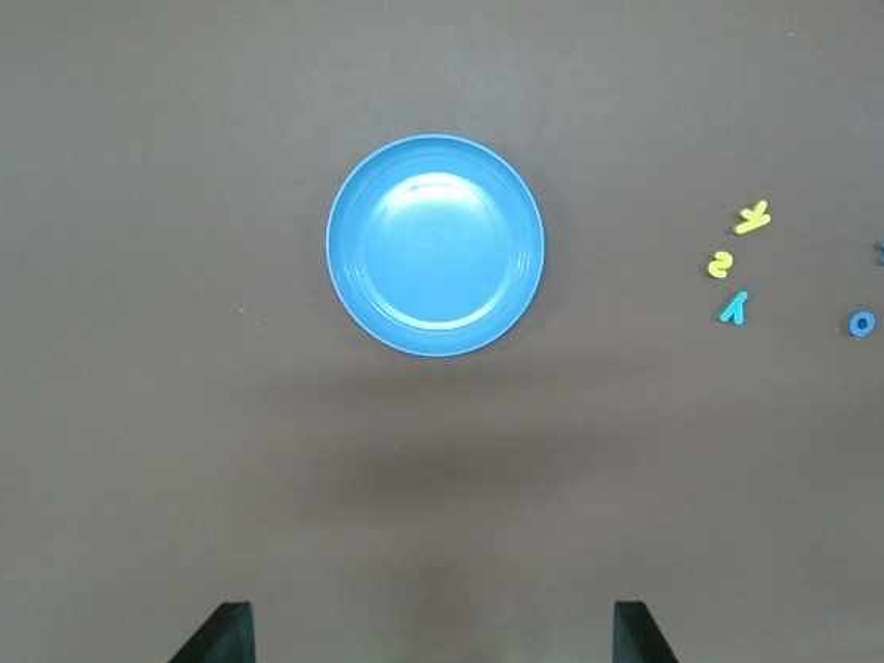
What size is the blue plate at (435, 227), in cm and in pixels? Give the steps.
Real span ≈ 19.8 cm
Opposite edges: (357, 167), (513, 323)
Apparent span = sqrt((513 - 357)^2 + (323 - 167)^2) = 221 px
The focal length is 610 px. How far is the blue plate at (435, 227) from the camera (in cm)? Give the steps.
Distance = focal length * real span / apparent span = 610 * 19.8 / 221 = 54.7 cm
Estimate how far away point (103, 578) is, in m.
0.659
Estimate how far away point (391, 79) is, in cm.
53.8
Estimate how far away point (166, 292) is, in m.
0.581
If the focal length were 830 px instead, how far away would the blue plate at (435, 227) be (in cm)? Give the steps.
Distance = focal length * real span / apparent span = 830 * 19.8 / 221 = 74.4 cm
